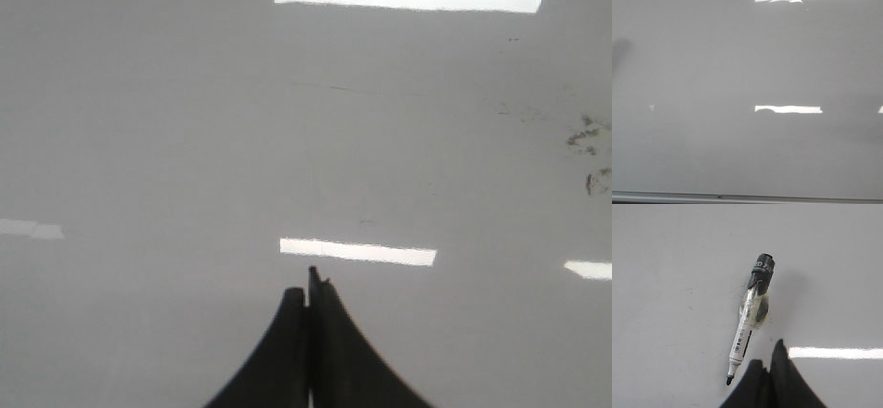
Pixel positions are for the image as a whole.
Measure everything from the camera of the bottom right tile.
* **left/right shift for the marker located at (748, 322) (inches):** 0.9 left
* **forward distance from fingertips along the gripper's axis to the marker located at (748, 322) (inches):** 8.5
